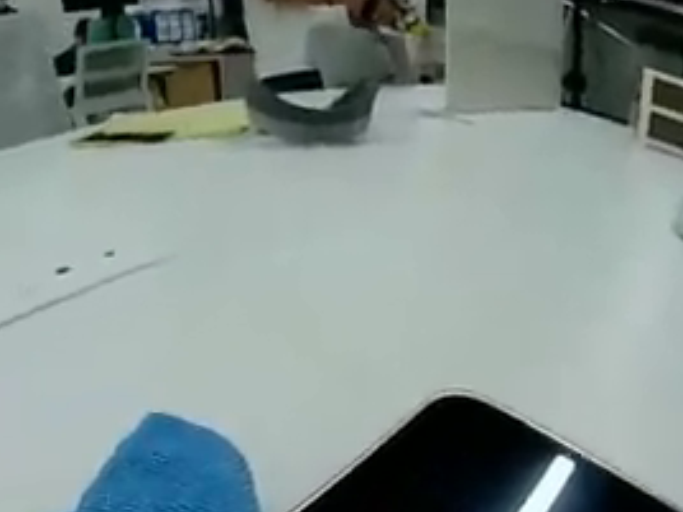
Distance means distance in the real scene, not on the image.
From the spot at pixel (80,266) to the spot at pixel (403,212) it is 0.248 metres.
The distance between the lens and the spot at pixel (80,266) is 0.315 metres.
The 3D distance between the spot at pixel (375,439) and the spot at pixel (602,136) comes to 1.129 metres.
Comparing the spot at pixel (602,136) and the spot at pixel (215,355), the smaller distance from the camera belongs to the spot at pixel (215,355).
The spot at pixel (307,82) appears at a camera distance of 1.414 metres.
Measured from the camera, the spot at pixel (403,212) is 0.432 metres away.
